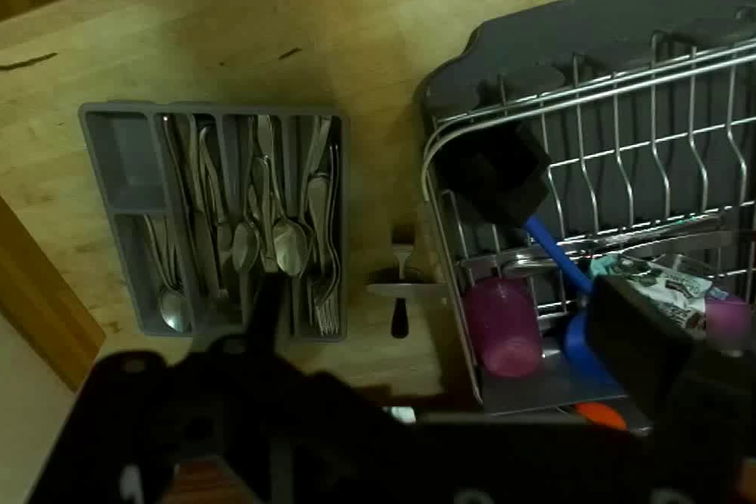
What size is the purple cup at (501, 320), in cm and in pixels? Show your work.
True size ≈ 10.0 cm
Opposite edges: (491, 279), (515, 376)
Size in the image = √((515 − 491)² + (376 − 279)²) = 100 px
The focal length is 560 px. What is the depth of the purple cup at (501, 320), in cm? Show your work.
Distance = focal length × true size / size in the image = 560 × 10.0 / 100 = 56.0 cm
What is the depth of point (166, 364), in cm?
11.0
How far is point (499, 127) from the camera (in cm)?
45.4
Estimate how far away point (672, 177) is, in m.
0.53
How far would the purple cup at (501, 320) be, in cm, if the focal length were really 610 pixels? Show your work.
Distance = focal length × true size / size in the image = 610 × 10.0 / 100 = 61.0 cm
